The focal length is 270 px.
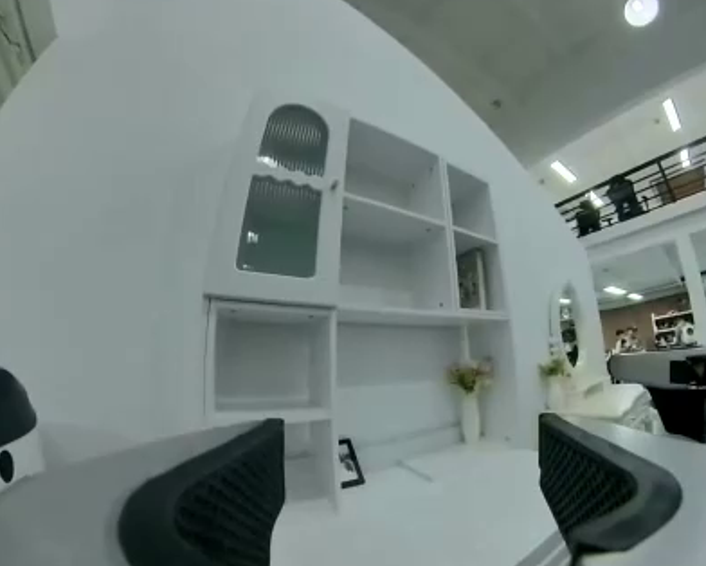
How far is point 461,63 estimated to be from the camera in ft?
13.235

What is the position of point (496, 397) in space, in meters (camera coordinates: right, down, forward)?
(0.554, 0.465, 0.929)

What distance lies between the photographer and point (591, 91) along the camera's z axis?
3.348 m

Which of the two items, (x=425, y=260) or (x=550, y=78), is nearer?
(x=425, y=260)

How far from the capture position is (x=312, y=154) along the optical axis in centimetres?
73.6

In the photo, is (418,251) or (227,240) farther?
(418,251)

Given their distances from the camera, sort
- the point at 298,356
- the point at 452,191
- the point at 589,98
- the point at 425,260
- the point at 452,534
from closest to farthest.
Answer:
the point at 452,534
the point at 298,356
the point at 425,260
the point at 452,191
the point at 589,98

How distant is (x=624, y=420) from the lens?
854mm

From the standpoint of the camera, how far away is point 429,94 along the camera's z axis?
1520 millimetres

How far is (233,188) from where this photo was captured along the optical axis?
63.2 centimetres

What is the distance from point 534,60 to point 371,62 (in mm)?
4764

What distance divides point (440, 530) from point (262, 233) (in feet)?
2.496

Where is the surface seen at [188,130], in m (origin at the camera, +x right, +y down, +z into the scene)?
(-0.603, -0.528, 0.863)

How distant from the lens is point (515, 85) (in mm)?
4066

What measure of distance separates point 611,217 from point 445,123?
4.525 meters

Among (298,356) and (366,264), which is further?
(366,264)

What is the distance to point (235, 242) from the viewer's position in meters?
0.606

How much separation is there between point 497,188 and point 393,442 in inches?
63.35

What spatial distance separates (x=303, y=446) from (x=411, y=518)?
0.382 metres

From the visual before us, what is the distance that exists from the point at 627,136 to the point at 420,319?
7348mm

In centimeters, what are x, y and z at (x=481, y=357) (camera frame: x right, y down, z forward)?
(52.9, 31.8, 102.2)

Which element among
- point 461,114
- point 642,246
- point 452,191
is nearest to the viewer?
point 452,191

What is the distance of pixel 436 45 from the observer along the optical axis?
151.54 inches
